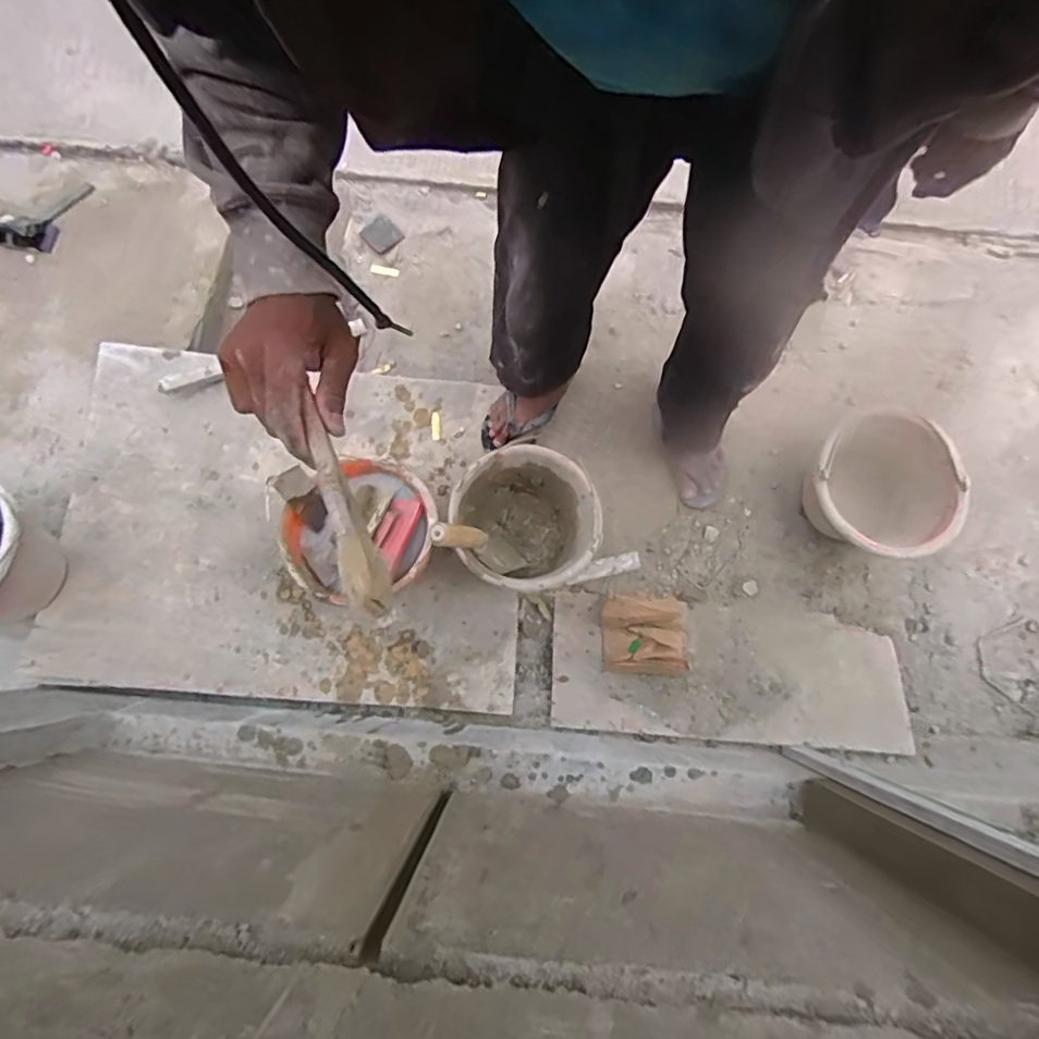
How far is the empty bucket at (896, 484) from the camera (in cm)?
106.6
